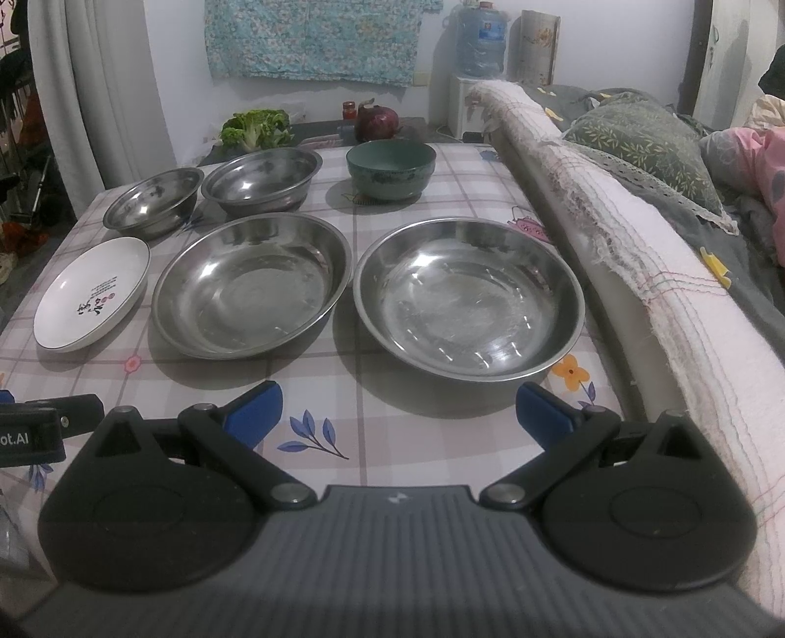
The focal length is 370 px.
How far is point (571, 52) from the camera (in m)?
1.61
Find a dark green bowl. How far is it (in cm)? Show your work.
Pixel: (405, 158)
Edges: (349, 172), (434, 167)
Apparent size = √((434 − 349)² + (172 − 167)²) = 85 px
Actual size ≈ 10.4 cm
Distance from the camera = focal length × actual size ÷ apparent size = 370 × 10.4 ÷ 85 = 45.3 cm
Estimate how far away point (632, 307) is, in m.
0.28
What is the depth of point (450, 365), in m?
0.28
